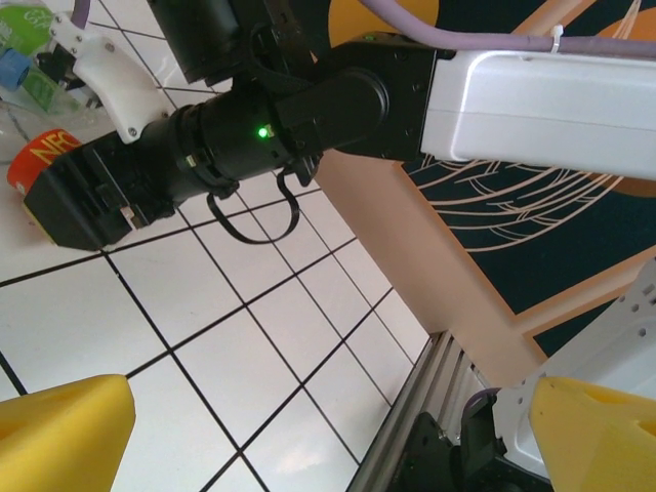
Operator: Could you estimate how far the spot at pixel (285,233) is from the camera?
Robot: 51.2 centimeters.
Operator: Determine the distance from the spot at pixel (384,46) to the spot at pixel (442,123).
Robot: 4.6 centimeters.
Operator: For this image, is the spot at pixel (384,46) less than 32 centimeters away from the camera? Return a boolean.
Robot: True
